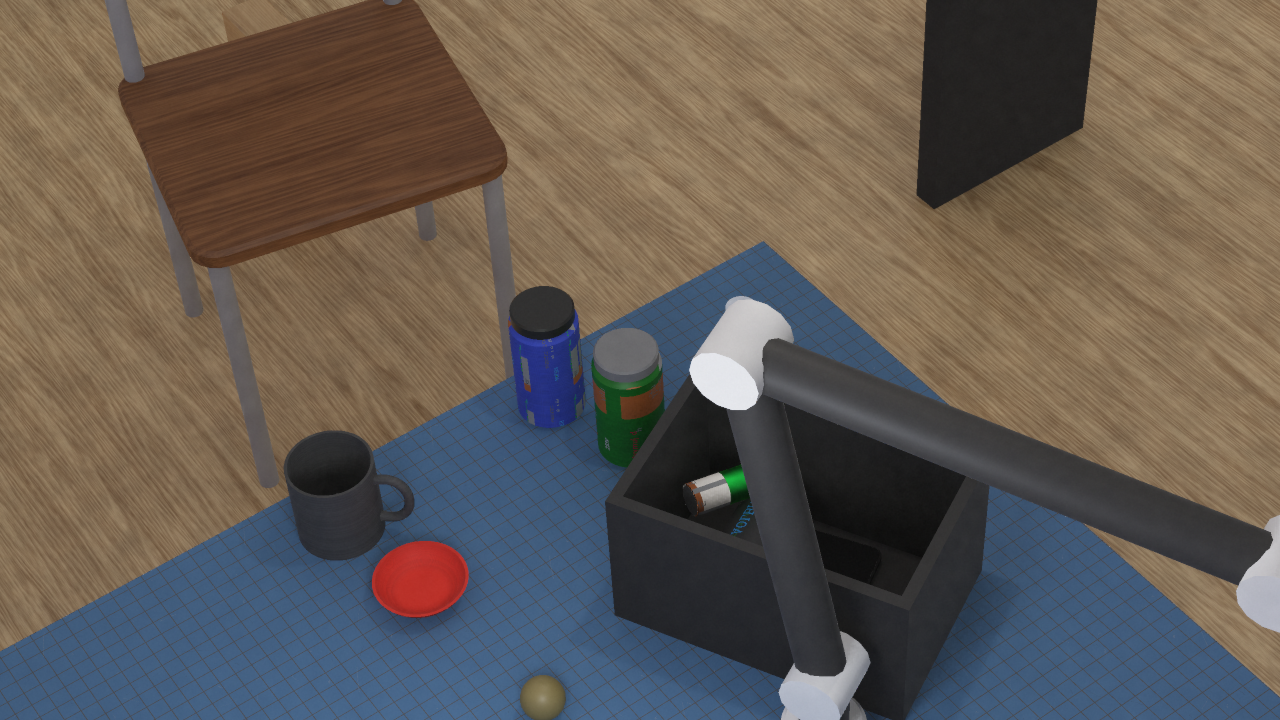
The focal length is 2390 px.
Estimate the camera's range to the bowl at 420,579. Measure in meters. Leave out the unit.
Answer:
2.35
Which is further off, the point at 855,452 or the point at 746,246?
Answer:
point at 746,246
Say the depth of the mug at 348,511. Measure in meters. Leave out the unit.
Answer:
2.33
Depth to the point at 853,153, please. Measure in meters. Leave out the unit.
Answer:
3.83
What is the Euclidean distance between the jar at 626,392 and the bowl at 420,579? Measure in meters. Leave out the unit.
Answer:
0.27
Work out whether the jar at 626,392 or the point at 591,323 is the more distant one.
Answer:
point at 591,323
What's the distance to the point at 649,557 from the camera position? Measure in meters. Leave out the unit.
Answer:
2.22
